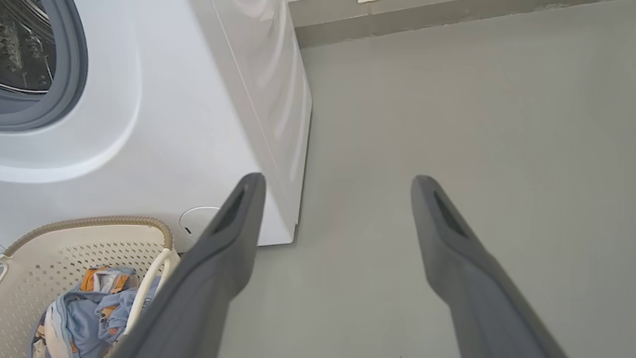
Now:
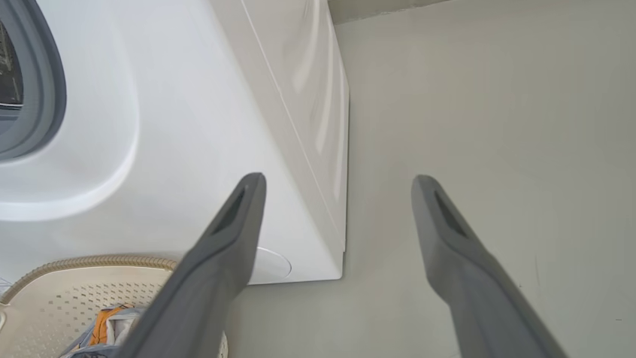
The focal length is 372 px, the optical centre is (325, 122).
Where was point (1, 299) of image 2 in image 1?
[5, 252]
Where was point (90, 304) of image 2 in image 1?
[79, 264]
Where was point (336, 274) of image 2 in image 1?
[288, 240]
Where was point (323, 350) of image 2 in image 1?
[273, 300]
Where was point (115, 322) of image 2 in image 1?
[101, 276]
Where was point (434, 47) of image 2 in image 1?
[388, 69]
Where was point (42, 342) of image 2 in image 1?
[33, 295]
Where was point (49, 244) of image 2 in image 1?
[49, 208]
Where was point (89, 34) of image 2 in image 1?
[110, 35]
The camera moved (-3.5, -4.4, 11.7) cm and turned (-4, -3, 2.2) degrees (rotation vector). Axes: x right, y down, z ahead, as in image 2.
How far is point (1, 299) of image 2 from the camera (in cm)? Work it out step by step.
In image 1: (5, 252)
Lens distortion: too large to triangulate
Depth ≈ 42.2 cm
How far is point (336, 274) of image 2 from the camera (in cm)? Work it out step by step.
In image 1: (288, 240)
Lens distortion: small
With the camera's turn undone = (288, 240) rotated by (4, 3, -2.2) degrees = (312, 213)
Parallax in y = 213 - 274 = -61 px
Pixels from centre = 213 - 122 = 91 px
Depth = (focal length × move down - pixels from centre × move ahead) / parallax = (372 × (-4.4) - 91 × 11.7) / (-61) = (-1636.8 - 1064.7) / (-61) = -2701.5 / (-61) = 44.3 cm
